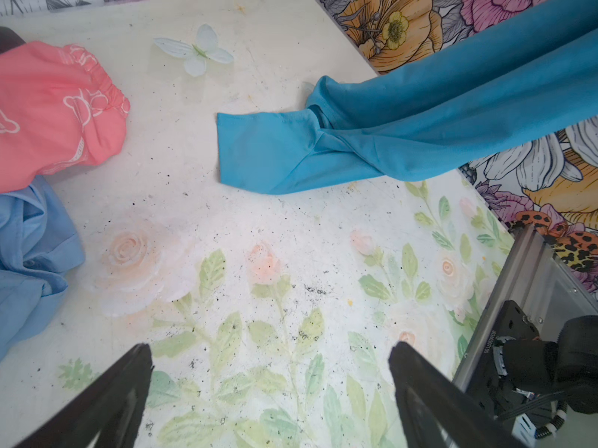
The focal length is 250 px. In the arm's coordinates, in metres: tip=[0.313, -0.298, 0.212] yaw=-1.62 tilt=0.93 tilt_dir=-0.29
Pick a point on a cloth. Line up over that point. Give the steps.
Cloth: pixel (417, 137)
Going straight down, the gripper lands at: (214, 347)
Gap right in the image ≈ 0.216 m
Gap up in the image ≈ 0.218 m
Image right, in the arm's axes = (cos(yaw), sin(yaw)) = (cos(-1.62), sin(-1.62)) = (-0.049, -0.999)
Image up, in the arm's axes = (-sin(yaw), cos(yaw)) = (0.999, -0.049)
Move = gap right · image right + gap up · image up = 0.216 · (-0.049, -0.999) + 0.218 · (0.999, -0.049) = (0.207, -0.226) m
Goal = tip + move = (0.313, -0.298) + (0.207, -0.226) = (0.520, -0.524) m
Distance to move = √(0.207² + (-0.226)²) = 0.306 m
Lined up before moving (within 0.02 m)? 0.306 ≥ 0.02, so no
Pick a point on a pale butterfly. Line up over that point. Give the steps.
Pale butterfly: pixel (205, 50)
Going straight down, the gripper lands at: (214, 347)
Gap right in the image ≈ -0.050 m
Gap up in the image ≈ 0.405 m
Image right, in the arm's axes = (cos(yaw), sin(yaw)) = (cos(-1.62), sin(-1.62)) = (-0.049, -0.999)
Image up, in the arm's axes = (-sin(yaw), cos(yaw)) = (0.999, -0.049)
Move = gap right · image right + gap up · image up = -0.050 · (-0.049, -0.999) + 0.405 · (0.999, -0.049) = (0.407, 0.030) m
Goal = tip + move = (0.313, -0.298) + (0.407, 0.030) = (0.720, -0.268) m
Distance to move = √(0.407² + 0.030²) = 0.408 m
Lined up before moving (within 0.02 m)? 0.408 ≥ 0.02, so no
